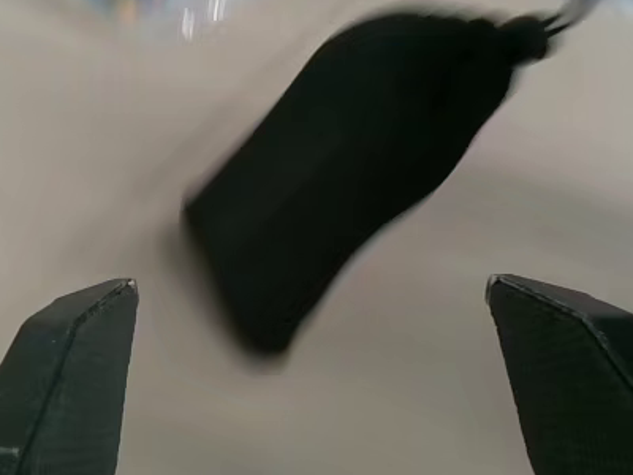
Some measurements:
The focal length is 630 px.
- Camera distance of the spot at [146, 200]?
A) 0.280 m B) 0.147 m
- A)
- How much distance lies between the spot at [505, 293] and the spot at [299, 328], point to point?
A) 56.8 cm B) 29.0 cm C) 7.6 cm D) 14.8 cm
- D)
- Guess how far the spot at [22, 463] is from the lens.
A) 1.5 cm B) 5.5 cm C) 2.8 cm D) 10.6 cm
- B)
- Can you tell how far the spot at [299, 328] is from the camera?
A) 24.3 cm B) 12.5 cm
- A)
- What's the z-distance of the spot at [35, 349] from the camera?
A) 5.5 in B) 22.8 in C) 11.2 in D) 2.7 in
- D)
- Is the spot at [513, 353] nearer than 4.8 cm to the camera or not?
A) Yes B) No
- B)
